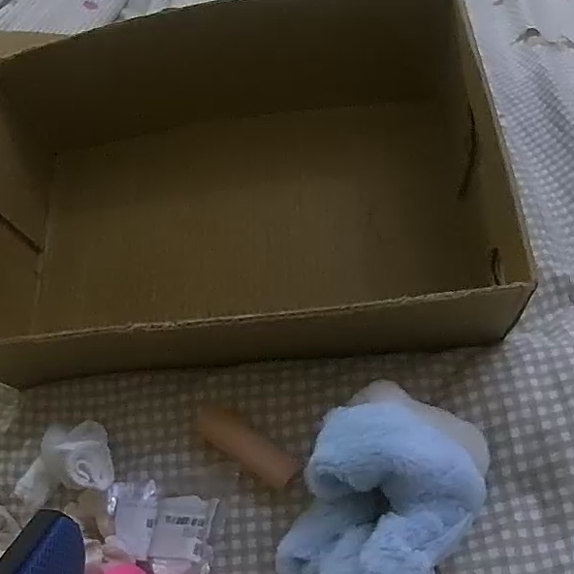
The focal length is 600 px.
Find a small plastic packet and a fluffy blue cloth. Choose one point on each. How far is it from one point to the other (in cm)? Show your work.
Small plastic packet: pixel (174, 526), depth ≈ 24.7 cm
Fluffy blue cloth: pixel (387, 526), depth ≈ 20.2 cm
Offset across the image ≈ 9.0 cm
Depth offset = 24.7 − 20.2 = 4.5 cm
Straight-line distance = √(offset across the image² + depth offset²) = √(9.0² + 4.5²) = 10.1 cm
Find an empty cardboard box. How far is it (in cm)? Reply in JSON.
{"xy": [232, 347], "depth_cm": 26.3}
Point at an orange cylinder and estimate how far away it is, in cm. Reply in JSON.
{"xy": [246, 454], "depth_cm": 25.7}
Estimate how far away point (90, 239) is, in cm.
35.9
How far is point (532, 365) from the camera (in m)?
0.27
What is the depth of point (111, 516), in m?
0.24
